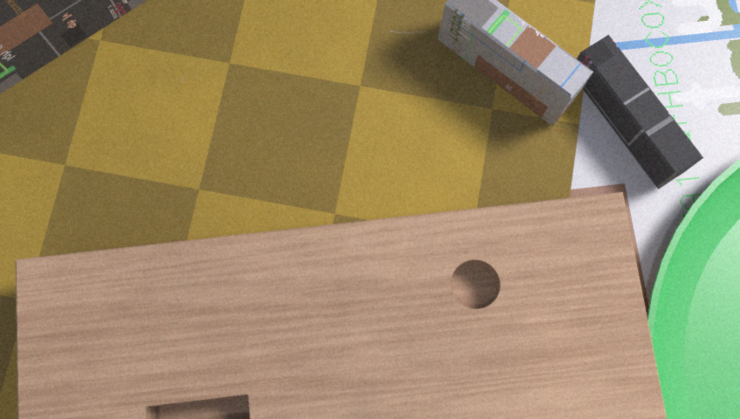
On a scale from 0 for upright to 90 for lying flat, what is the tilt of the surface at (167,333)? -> 90°
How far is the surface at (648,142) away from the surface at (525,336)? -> 0.08m
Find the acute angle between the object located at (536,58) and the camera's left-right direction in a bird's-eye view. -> 40°
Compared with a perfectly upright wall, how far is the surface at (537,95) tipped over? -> 0°
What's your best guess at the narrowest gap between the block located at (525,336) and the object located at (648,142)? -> 0.02m
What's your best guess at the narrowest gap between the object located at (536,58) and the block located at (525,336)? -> 0.03m
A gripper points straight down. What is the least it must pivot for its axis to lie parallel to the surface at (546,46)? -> 89°
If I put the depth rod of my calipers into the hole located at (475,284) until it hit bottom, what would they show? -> 0.01m
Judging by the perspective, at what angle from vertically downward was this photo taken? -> 14°
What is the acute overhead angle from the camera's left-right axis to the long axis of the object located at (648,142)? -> 57°
